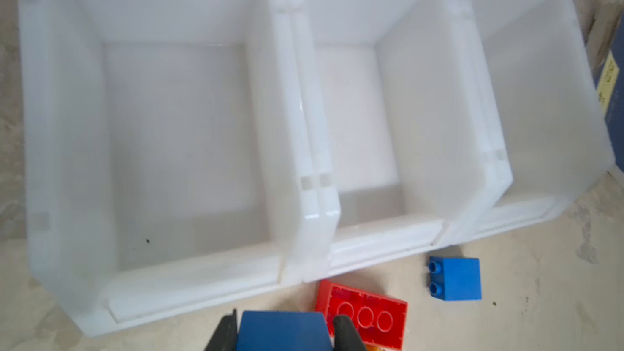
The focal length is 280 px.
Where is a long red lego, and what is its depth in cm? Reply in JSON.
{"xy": [377, 314], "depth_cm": 20.2}
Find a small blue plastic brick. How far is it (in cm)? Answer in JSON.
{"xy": [453, 273], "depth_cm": 23.0}
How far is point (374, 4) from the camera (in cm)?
19.9
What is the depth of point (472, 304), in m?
0.248
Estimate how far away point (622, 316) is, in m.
0.294
